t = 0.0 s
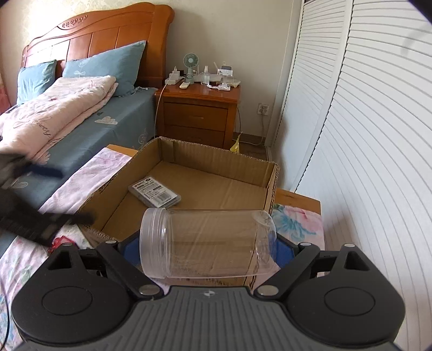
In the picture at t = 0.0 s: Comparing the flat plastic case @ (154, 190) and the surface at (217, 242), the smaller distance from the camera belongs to the surface at (217, 242).
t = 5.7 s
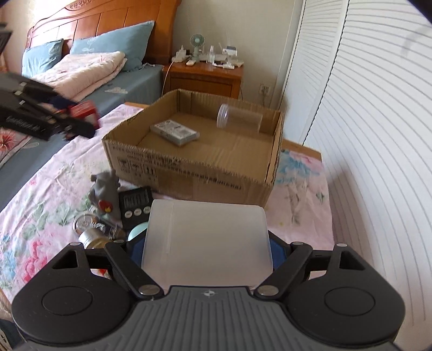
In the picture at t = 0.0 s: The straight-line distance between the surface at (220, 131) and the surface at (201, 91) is 27 centimeters.
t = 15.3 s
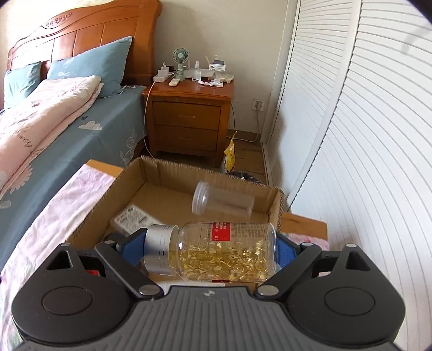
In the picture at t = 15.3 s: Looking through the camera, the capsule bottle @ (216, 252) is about 10 centimeters away.
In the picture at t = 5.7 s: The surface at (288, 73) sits 122 centimeters from the camera.
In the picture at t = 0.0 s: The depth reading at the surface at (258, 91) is 133 centimeters.
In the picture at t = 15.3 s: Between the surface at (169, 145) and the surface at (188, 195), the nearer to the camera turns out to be the surface at (188, 195).
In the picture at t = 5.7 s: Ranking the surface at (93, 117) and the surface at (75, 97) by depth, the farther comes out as the surface at (75, 97).
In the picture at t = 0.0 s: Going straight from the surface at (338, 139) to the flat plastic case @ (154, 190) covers 51 centimeters.
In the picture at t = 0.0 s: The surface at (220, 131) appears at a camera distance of 117 centimeters.
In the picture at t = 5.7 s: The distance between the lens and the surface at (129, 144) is 34 centimeters.
